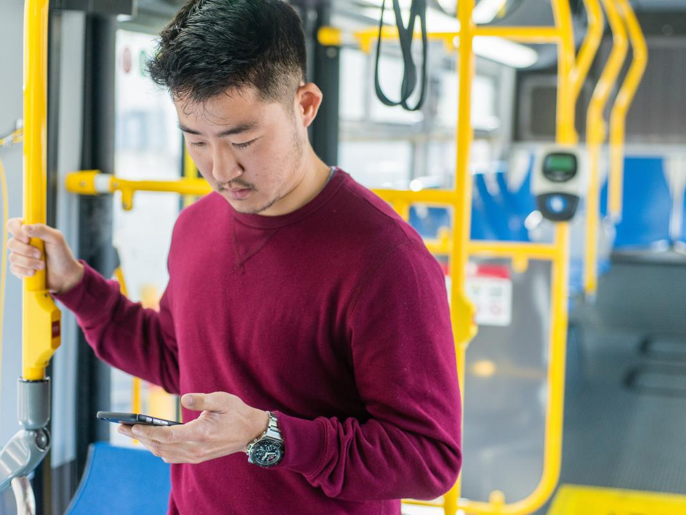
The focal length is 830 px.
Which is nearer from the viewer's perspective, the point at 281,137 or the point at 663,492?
the point at 281,137

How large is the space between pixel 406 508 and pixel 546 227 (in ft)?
10.5

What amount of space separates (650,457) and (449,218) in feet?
6.06

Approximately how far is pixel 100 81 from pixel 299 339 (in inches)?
40.8

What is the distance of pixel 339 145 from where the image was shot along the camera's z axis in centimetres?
324

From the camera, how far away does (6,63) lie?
1.78 meters

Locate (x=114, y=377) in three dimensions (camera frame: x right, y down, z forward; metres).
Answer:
(-0.61, 0.32, 2.23)

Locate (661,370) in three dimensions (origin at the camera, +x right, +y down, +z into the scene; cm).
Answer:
(263, 93, 682)

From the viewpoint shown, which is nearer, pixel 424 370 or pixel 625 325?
pixel 424 370

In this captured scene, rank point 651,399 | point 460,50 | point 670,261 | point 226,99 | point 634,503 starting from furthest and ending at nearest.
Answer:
point 670,261 > point 651,399 > point 634,503 > point 460,50 > point 226,99

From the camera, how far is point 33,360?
1515mm

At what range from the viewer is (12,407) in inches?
75.5

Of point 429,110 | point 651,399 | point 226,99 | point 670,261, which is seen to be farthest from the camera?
point 670,261

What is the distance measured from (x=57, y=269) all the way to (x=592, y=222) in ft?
12.0

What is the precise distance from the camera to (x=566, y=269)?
3279 mm

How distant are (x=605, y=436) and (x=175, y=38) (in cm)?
464

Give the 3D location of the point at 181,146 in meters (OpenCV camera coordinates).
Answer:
(-0.52, -0.35, 2.66)

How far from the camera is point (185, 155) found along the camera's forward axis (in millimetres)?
2642

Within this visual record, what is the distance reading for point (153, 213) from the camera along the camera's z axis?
2587 millimetres

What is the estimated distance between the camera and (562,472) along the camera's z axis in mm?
4632

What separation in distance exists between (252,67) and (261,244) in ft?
1.05

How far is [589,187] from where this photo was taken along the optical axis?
184 inches

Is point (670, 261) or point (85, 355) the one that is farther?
point (670, 261)
